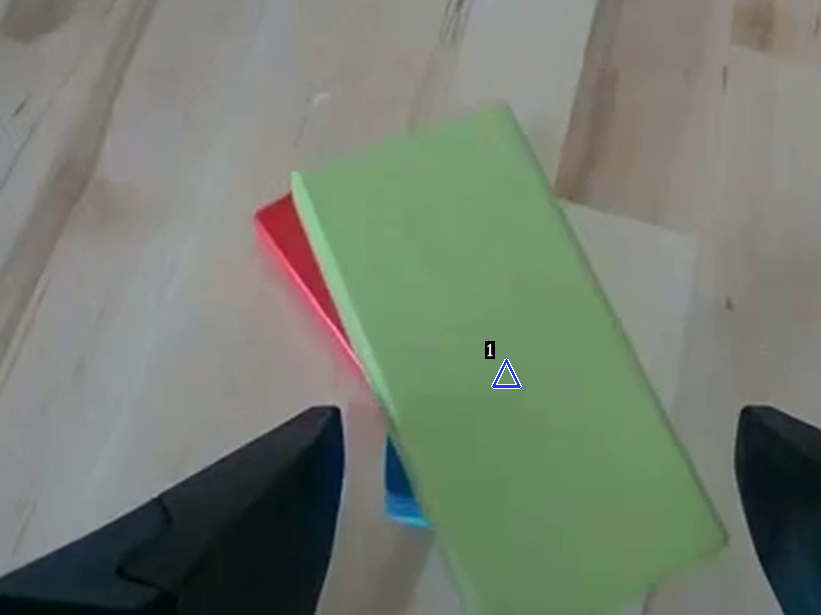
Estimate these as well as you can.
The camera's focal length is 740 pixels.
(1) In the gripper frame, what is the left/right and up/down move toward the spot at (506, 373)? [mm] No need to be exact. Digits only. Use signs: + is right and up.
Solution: (-7, 20)
